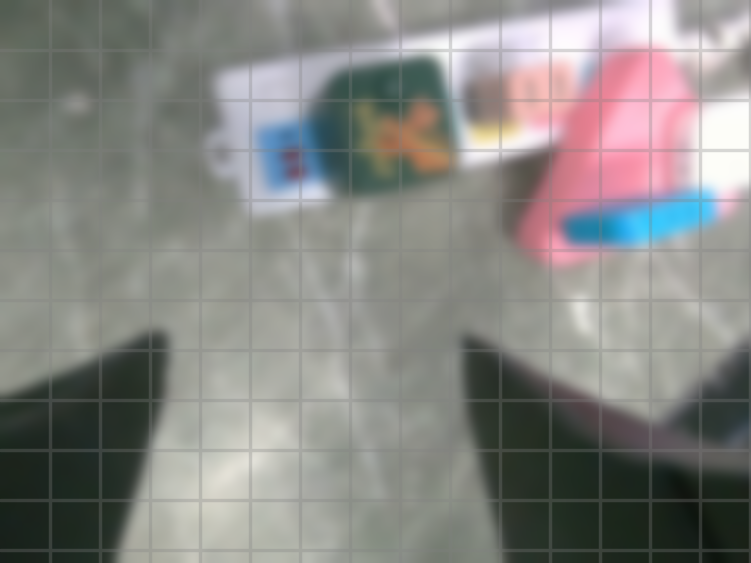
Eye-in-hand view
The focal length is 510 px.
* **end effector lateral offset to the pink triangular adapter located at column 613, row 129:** Right 6.5 inches.
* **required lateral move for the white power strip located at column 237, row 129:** Left.
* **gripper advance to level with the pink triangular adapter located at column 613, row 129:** 6.8 inches.
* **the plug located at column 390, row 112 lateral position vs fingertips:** Right 1.2 inches.
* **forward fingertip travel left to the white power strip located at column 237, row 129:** 6.0 inches.
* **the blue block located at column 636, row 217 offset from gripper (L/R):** Right 6.1 inches.
